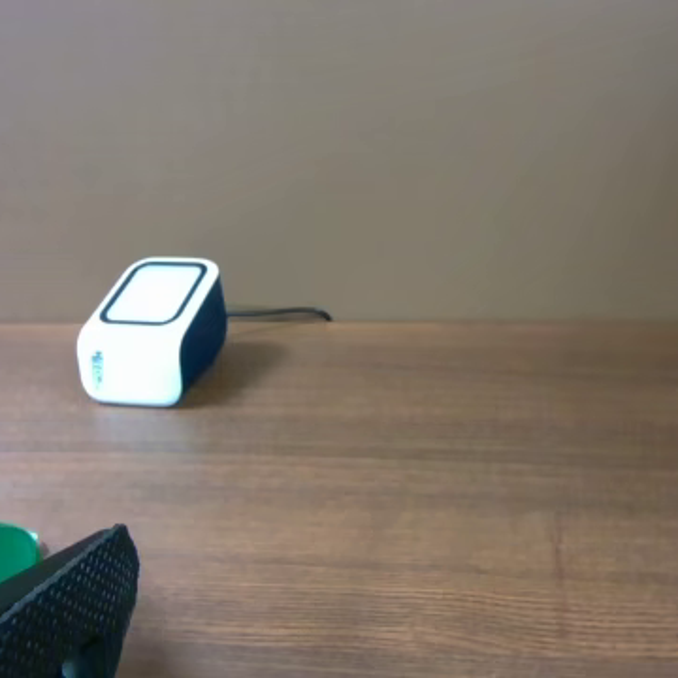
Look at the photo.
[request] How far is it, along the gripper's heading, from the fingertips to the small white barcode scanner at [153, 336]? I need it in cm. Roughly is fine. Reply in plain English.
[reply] Approximately 36 cm.
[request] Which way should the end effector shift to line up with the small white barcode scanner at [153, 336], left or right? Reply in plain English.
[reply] I'd say left.
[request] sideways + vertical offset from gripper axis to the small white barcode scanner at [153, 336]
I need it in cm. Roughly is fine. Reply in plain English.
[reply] Move 22 cm left and 13 cm down.
